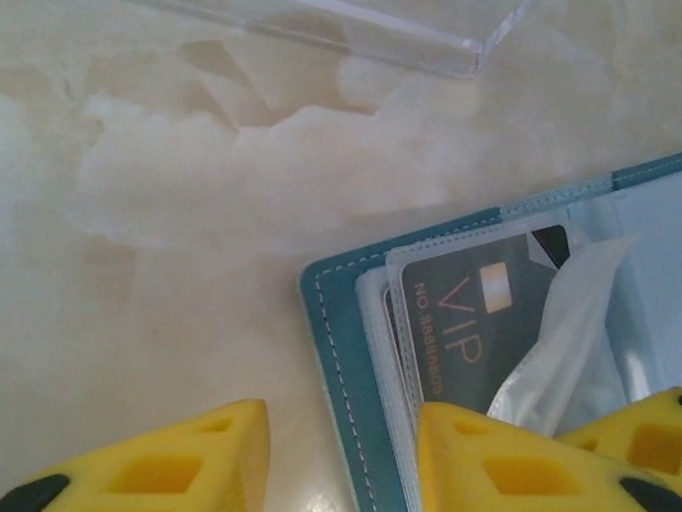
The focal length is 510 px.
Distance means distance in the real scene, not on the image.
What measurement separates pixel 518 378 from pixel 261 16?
105 mm

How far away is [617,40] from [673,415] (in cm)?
12.0

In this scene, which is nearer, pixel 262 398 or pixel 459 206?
pixel 262 398

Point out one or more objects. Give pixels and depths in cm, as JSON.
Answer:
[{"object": "card holder", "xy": [335, 353], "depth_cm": 11.1}]

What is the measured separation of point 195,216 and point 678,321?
0.477 ft

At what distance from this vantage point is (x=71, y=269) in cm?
9.5

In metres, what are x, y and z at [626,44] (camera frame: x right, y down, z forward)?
(0.094, -0.070, 0.163)

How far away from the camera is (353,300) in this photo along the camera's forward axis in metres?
0.112

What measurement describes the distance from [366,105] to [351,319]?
52 mm

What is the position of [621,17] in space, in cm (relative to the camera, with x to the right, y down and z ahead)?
(9.2, -7.9, 16.2)

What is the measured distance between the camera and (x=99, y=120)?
0.323 feet

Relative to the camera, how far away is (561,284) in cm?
13.2

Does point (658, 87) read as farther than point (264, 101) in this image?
Yes

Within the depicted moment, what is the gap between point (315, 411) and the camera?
0.114 m

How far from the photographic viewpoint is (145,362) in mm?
100

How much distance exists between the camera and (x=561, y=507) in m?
0.059

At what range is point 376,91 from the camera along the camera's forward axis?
12.4 cm

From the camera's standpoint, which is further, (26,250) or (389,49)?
(389,49)
